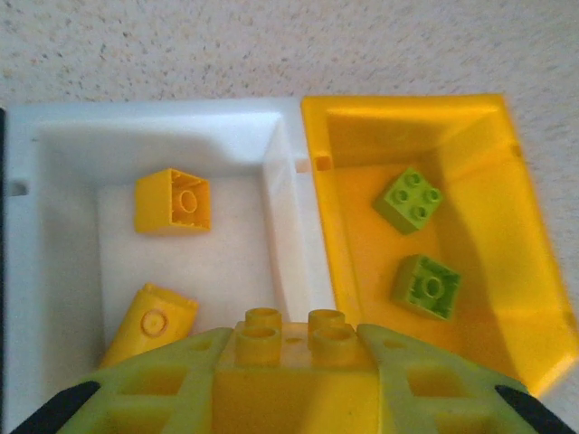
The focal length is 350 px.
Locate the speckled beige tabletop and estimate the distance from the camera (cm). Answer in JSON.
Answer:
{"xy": [272, 46], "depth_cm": 26.1}

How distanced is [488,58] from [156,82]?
10.86 inches

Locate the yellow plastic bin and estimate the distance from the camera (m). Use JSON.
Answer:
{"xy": [507, 227], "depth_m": 0.194}

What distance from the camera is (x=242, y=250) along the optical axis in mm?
220

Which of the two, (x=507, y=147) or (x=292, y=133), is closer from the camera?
(x=292, y=133)

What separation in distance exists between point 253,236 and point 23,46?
190mm

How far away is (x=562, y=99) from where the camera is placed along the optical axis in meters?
0.312

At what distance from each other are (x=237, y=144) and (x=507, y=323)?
18.0 cm

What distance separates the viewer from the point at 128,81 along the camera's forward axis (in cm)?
23.2

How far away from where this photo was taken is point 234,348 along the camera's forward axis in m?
0.077

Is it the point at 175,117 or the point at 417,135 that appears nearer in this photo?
the point at 175,117

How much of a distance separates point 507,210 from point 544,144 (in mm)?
152

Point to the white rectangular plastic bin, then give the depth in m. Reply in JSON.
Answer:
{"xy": [54, 146], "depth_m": 0.148}

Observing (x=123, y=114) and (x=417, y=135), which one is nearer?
(x=123, y=114)

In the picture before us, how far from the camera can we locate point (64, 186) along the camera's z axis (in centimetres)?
15.9

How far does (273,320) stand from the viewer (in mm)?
82

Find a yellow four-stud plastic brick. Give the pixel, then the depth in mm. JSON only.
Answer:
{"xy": [294, 334], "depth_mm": 84}

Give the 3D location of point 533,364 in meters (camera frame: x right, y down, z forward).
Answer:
(0.129, 0.078, 0.184)

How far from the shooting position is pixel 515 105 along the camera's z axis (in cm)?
29.9

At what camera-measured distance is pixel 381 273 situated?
0.235 metres

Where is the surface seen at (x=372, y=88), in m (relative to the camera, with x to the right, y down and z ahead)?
(0.064, -0.099, 0.271)
